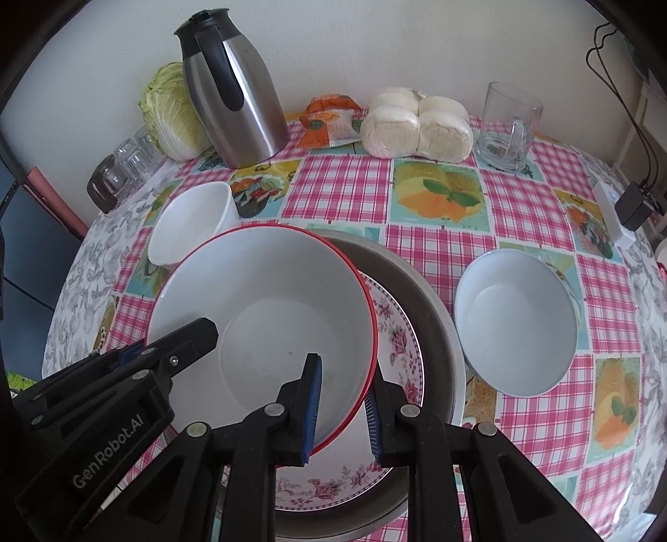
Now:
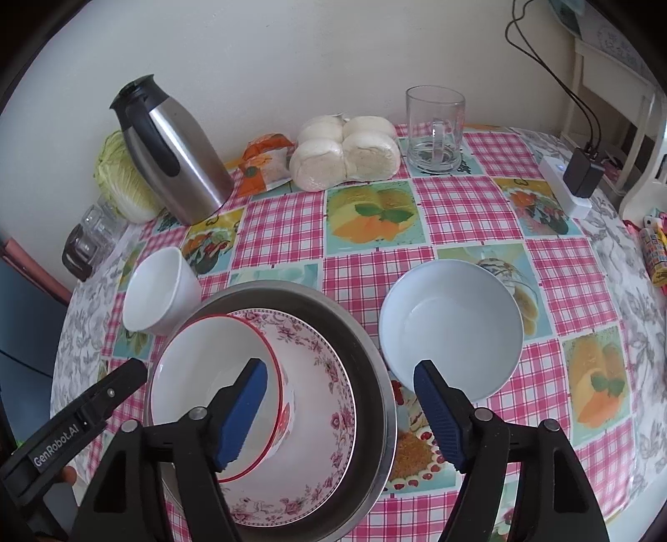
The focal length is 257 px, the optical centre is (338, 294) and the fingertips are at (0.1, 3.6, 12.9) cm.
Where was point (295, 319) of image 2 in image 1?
[366, 277]
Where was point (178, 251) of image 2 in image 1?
[227, 186]
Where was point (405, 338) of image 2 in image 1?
[469, 321]
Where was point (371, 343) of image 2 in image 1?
[448, 317]
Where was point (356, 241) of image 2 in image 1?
[422, 215]
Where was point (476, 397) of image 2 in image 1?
[519, 394]
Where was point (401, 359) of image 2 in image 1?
[466, 339]
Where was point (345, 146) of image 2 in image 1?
[423, 119]
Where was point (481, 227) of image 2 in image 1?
[540, 231]
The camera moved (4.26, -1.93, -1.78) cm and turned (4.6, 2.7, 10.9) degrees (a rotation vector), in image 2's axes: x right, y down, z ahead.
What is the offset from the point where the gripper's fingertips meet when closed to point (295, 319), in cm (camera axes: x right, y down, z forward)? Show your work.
Match in image 1: (366, 277)
Lens distortion: small
Without the rotation = (366, 277) rotated by (-4.6, -2.7, -10.9) degrees = (352, 294)
Parallax in x = 352 - 295 = 57 px
Pixels from centre = 352 - 338 = 14 px
Depth = (focal length * move right - pixels from centre * move ahead) / parallax = (257 * 4.26 - 14 * (-1.78)) / 57 = (1094.82 - (-24.92)) / 57 = 1119.74 / 57 = 19.6 cm
Right of the camera = (x - centre x) * depth / focal length = (295 - 338) * 19.6 / 257 = -3.3 cm
Down from the camera = (y - centre y) * depth / focal length = (319 - 294) * 19.6 / 257 = 1.9 cm
From the fingertips = (right, down, depth) - fingertips = (-3.3, 1.9, 19.6) - (0.1, 3.6, 12.9) = (-3.4, -1.7, 6.7) cm
Between the fingers? no
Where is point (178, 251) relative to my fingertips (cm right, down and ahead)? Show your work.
Match in image 1: (227, 186)
Lens distortion: too large to triangulate
Depth ≈ 25.9 cm
Right of the camera ≈ -19.0 cm
Down from the camera ≈ -5.1 cm
From the fingertips = (right, down, depth) - fingertips = (-19.0, -5.1, 25.9) - (0.1, 3.6, 12.9) = (-19.1, -8.7, 13.0) cm
Between the fingers? no
